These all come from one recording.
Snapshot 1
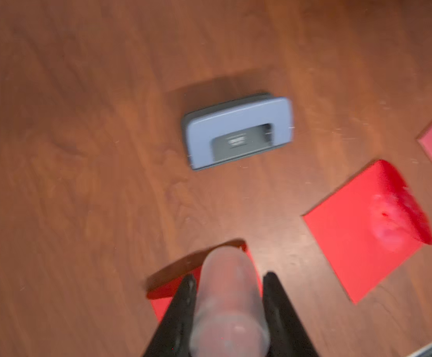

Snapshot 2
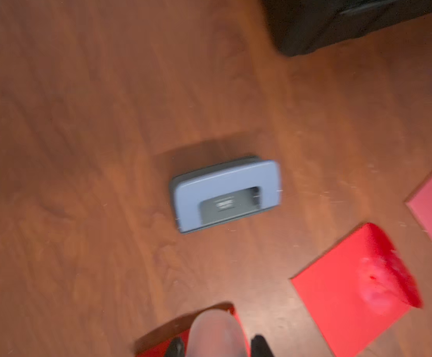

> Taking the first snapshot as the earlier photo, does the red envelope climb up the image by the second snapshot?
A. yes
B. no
B
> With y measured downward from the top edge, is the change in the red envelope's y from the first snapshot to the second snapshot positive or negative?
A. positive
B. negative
A
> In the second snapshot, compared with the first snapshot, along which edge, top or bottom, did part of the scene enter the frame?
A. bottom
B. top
B
